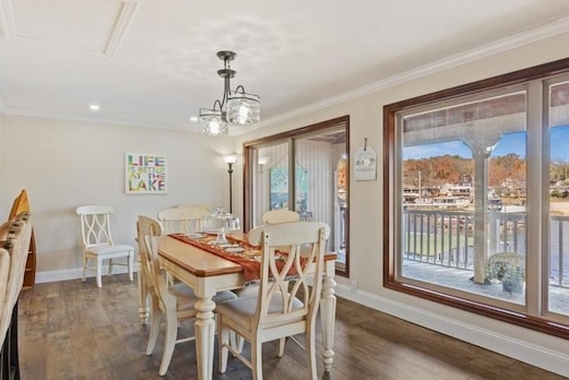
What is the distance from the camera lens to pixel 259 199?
19.0 feet

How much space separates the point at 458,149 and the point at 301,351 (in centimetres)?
220

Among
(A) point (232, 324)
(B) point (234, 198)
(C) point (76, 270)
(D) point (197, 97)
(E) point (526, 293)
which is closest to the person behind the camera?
(A) point (232, 324)

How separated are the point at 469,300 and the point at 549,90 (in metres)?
1.70

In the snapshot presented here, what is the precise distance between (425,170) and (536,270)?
1277mm

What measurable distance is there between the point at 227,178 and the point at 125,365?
3997 mm

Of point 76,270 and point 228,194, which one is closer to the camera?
point 76,270

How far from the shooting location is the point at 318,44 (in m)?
2.72

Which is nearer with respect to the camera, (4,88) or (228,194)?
(4,88)

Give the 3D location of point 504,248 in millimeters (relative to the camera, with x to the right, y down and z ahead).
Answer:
(1773, 474, 2852)

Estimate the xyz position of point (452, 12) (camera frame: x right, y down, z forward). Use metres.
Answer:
(1.05, -1.11, 2.26)

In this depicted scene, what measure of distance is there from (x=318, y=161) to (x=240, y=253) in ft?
8.44

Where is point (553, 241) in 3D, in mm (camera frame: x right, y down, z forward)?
(1922, 373, 2524)

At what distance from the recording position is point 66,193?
194 inches

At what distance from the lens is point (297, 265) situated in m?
2.05

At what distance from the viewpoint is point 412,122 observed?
11.6ft

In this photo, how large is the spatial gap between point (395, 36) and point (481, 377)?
2.40 m

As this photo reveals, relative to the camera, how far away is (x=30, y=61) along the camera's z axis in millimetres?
3047

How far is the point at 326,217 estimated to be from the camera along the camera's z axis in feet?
15.4

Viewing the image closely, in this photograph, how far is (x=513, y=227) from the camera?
9.06 feet

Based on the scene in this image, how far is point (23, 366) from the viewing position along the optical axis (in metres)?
2.45

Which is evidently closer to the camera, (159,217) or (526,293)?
(526,293)

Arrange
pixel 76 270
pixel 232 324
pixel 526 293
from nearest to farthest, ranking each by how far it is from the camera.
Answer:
pixel 232 324
pixel 526 293
pixel 76 270
